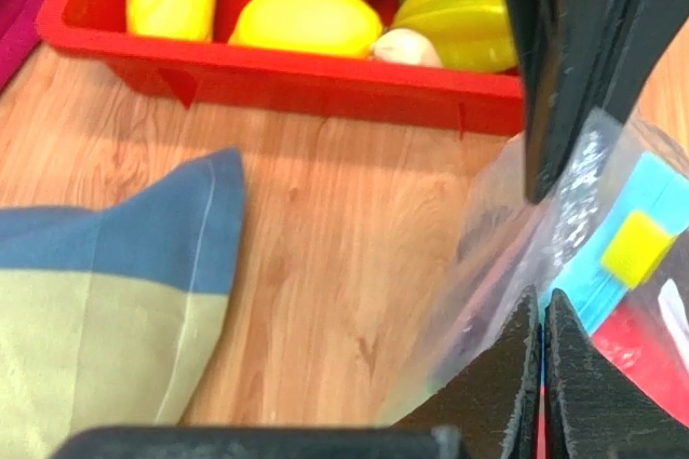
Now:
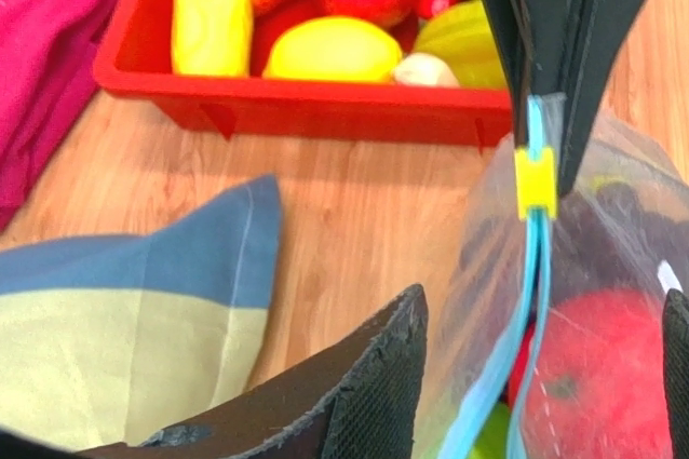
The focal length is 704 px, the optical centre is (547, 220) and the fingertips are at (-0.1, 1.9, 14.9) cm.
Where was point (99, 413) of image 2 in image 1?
[41, 409]
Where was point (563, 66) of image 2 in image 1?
[595, 70]
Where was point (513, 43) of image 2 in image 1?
[531, 35]
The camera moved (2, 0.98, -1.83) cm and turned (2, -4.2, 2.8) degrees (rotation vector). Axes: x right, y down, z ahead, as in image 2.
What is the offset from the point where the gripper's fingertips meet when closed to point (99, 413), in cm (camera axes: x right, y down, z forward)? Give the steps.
Same point in image 1: (41, 409)
Lens distortion: small
With the camera's turn undone = (41, 409) rotated by (-2, 4.2, -2.8) degrees = (121, 448)
Shift in y = 448 − 413 = 35 px
Pixels from centre = 448 − 220 = 228 px
Depth = (focal length × move down − pixels from centre × move ahead) / shift = (704 × 0.98 − 228 × (-1.83)) / 35 = (689.92 − (-417.24)) / 35 = 1107.16 / 35 = 31.6 cm
Right of the camera ≈ -20.3 cm
Down from the camera ≈ 8.8 cm
Offset = (right, down, depth) − fingertips = (-20.3, 8.8, 31.6) − (-0.1, 1.9, 14.9) = (-20.2, 6.9, 16.7) cm
Between the fingers? no
